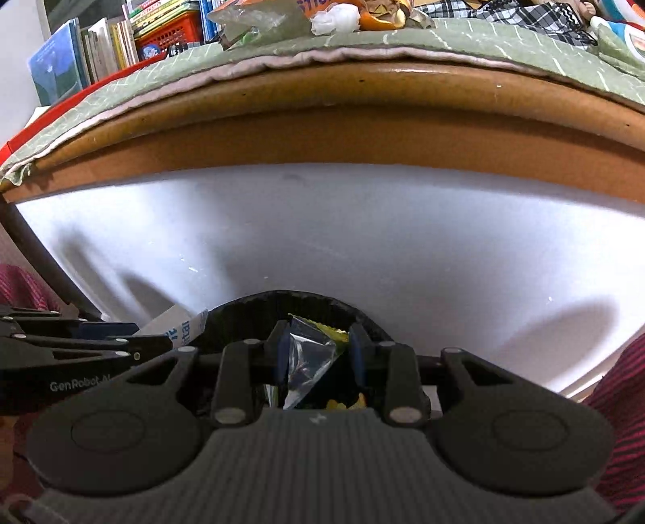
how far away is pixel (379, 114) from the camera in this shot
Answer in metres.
0.147 metres.
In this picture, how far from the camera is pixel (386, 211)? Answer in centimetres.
Around 23.2 centimetres.
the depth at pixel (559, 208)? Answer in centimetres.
About 17.6 centimetres.
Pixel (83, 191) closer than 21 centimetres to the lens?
No
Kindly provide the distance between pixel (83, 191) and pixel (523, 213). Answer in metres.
Around 0.515 metres, point to point.
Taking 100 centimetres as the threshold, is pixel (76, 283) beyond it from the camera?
No
